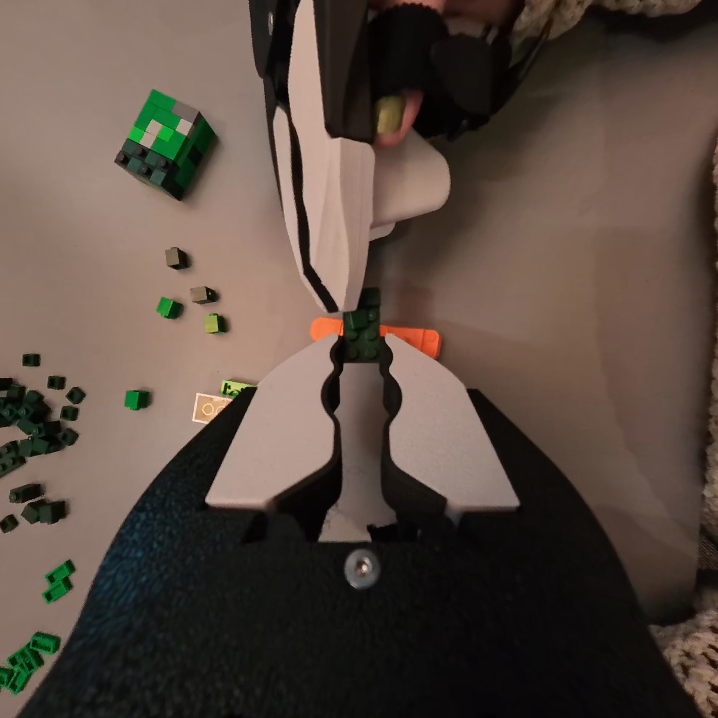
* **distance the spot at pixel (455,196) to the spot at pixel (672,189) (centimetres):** 11.5
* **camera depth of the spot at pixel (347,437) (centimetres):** 17.6
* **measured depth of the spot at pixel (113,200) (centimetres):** 19.1
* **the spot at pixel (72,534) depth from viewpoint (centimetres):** 18.7
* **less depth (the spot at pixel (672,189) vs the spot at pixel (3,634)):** spot at pixel (672,189)
